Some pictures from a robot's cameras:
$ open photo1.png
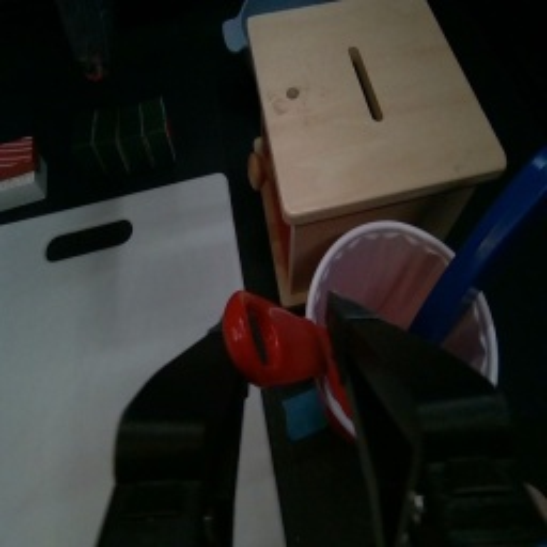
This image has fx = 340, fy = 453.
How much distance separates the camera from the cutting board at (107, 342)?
28.5 cm
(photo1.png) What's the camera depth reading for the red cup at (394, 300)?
23.3 cm
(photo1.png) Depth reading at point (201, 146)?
37.7 cm
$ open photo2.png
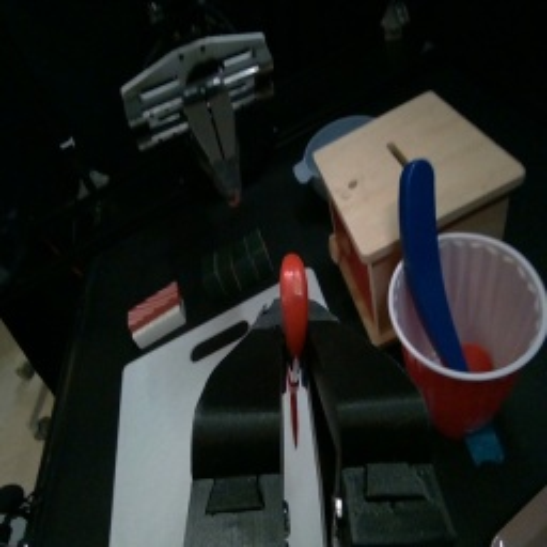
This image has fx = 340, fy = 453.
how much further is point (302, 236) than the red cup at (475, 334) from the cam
22.4 cm
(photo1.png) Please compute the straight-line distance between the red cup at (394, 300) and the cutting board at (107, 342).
23.3 cm
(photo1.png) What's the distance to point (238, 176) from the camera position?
36.0 cm
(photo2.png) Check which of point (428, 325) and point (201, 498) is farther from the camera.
point (428, 325)
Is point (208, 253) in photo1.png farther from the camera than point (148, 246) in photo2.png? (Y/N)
N
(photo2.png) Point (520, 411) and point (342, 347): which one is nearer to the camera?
point (342, 347)
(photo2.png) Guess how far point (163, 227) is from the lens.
67.8 cm
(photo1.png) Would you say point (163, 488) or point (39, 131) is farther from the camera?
point (39, 131)
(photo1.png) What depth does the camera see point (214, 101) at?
40.5 cm
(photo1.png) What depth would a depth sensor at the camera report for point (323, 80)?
23.9 cm
